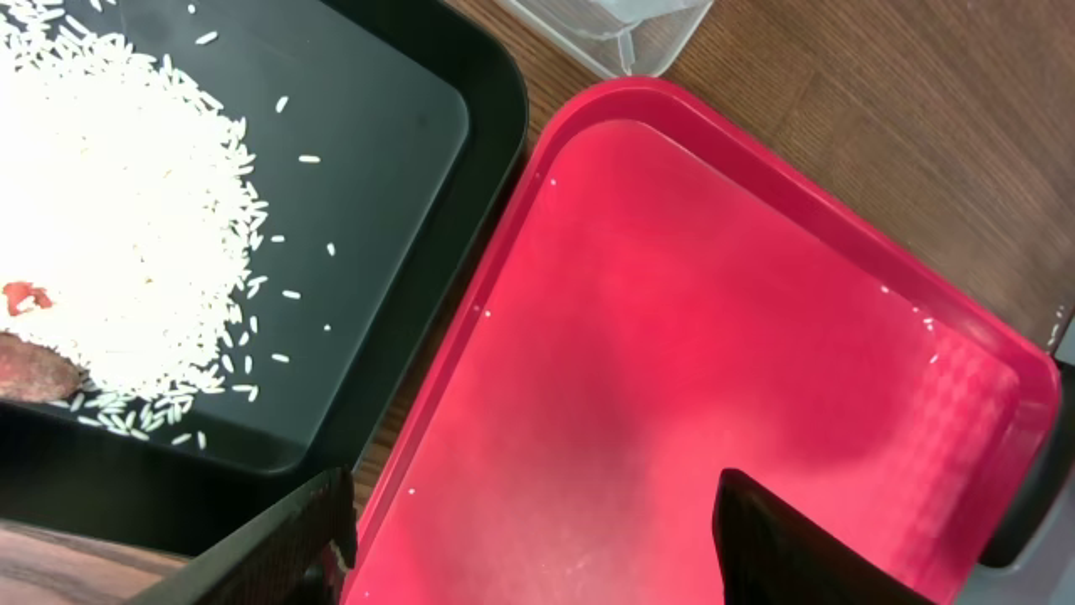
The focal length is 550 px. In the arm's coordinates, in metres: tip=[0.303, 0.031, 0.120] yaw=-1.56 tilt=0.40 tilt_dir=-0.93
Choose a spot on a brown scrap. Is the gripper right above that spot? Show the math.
Brown scrap: at (34, 365)
Where the gripper would land: (428, 317)
Gap right in the image ≈ -0.122 m
Gap up in the image ≈ -0.003 m
Image right, in the arm's axes = (cos(yaw), sin(yaw)) = (cos(-1.56), sin(-1.56)) = (0.011, -1.000)
Image up, in the arm's axes = (-sin(yaw), cos(yaw)) = (1.000, 0.011)
Move = gap right * image right + gap up * image up = -0.122 * (0.011, -1.000) + (-0.003) * (1.000, 0.011) = (-0.004, 0.122) m
Target = tip + move = (0.303, 0.031) + (-0.004, 0.122) = (0.299, 0.153) m
Distance to move = sqrt((-0.004)^2 + 0.122^2) = 0.122 m
Lined up (within 0.02 m)? 0.122 >= 0.02, so no
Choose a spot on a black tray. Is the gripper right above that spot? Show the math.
Black tray: at (395, 101)
Where the gripper would land: (428, 317)
Gap right in the image ≈ -0.009 m
Gap up in the image ≈ 0.080 m
Image right, in the arm's axes = (cos(yaw), sin(yaw)) = (cos(-1.56), sin(-1.56)) = (0.011, -1.000)
Image up, in the arm's axes = (-sin(yaw), cos(yaw)) = (1.000, 0.011)
Move = gap right * image right + gap up * image up = -0.009 * (0.011, -1.000) + 0.080 * (1.000, 0.011) = (0.080, 0.010) m
Target = tip + move = (0.303, 0.031) + (0.080, 0.010) = (0.383, 0.041) m
Distance to move = sqrt(0.080^2 + 0.010^2) = 0.081 m
Lined up (within 0.02 m)? 0.081 >= 0.02, so no
